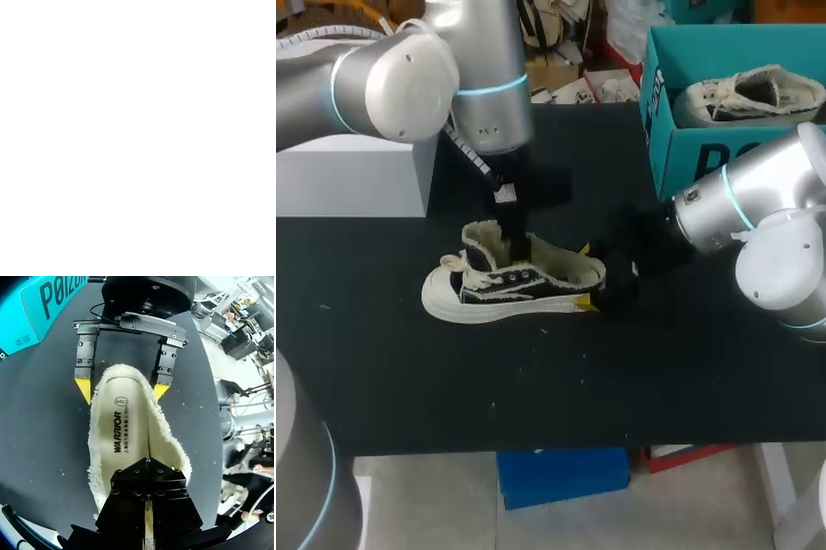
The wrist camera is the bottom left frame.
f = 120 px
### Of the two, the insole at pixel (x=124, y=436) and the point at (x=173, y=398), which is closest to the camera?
insole at pixel (x=124, y=436)

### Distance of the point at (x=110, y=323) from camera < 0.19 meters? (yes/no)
Yes

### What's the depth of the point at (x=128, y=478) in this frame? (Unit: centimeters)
7.4

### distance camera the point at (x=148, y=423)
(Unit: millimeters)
147

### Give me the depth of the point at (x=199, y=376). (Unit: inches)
9.5

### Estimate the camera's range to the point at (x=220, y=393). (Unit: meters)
0.831

